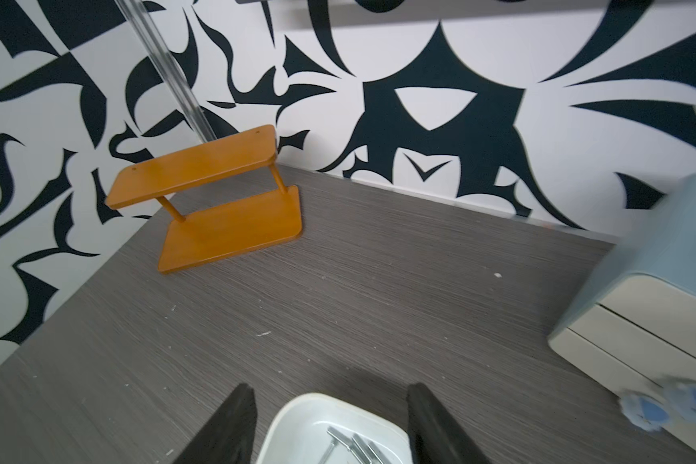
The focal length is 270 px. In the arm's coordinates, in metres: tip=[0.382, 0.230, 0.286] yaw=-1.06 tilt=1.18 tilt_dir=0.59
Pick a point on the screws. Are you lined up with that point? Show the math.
Screws: at (356, 450)
Going straight down, the gripper lands at: (380, 459)
Offset right in the image ≈ -0.026 m
Offset up in the image ≈ 0.007 m
Image right, in the arm's axes = (cos(yaw), sin(yaw)) = (cos(-1.06), sin(-1.06)) = (0.489, -0.872)
Image up, in the arm's axes = (-sin(yaw), cos(yaw)) = (0.872, 0.489)
Move = offset right × image right + offset up × image up = -0.026 × (0.489, -0.872) + 0.007 × (0.872, 0.489) = (-0.007, 0.026) m
Target = tip + move = (0.382, 0.230) + (-0.007, 0.026) = (0.375, 0.256) m
Length of the move = √((-0.007)² + 0.026²) = 0.027 m
Lined up (within 0.02 m)? 0.027 ≥ 0.02, so no
